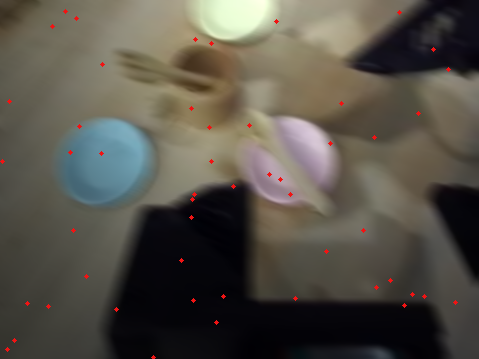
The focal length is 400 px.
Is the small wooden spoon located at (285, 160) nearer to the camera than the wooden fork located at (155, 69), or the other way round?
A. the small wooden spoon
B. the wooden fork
B
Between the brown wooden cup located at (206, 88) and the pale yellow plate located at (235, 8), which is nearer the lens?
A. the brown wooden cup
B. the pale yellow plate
A
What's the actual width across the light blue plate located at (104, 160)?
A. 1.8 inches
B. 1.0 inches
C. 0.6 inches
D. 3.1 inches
D
